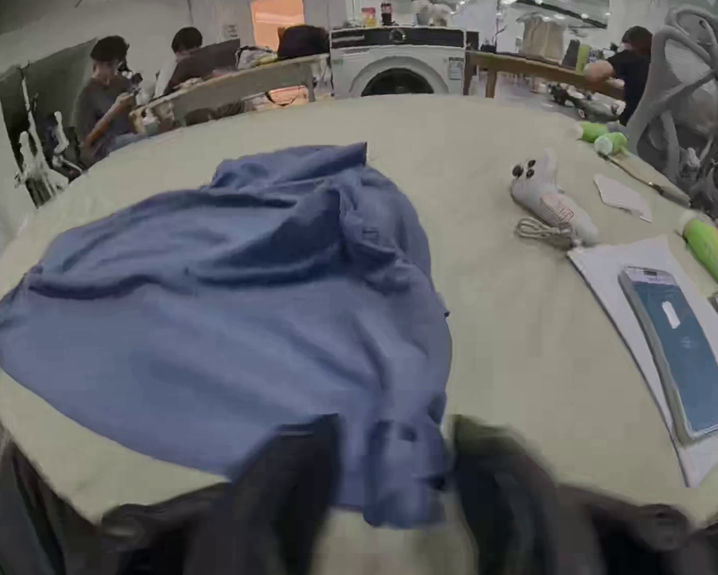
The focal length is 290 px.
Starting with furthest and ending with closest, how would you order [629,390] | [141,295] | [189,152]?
[189,152]
[141,295]
[629,390]

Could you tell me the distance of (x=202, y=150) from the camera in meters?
0.562

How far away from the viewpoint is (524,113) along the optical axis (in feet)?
2.143

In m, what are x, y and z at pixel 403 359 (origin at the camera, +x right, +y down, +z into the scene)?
(0.021, 0.035, 0.134)

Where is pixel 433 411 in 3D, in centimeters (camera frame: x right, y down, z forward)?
(3.0, 5.2, 11.2)

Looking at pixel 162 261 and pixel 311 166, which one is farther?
pixel 311 166

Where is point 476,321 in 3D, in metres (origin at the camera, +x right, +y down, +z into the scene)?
(0.074, 0.022, 0.171)

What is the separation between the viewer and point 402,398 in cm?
11.4

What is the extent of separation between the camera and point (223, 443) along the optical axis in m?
0.132

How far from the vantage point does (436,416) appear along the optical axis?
11.2 centimetres

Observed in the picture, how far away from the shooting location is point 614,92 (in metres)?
0.735

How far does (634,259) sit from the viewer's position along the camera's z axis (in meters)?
0.187

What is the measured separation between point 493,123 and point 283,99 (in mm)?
1478

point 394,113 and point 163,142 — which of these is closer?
point 394,113

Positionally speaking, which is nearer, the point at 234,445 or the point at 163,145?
the point at 234,445

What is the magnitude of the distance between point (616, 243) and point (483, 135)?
13.22 inches

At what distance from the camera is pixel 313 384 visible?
0.151 metres

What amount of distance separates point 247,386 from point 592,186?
456mm

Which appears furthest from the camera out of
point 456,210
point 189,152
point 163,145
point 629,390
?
point 163,145

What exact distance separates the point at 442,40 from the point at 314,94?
65.6 cm

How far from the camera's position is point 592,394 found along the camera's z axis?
0.124 m

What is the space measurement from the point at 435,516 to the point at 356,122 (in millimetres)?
637

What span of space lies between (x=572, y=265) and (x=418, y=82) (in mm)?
1273
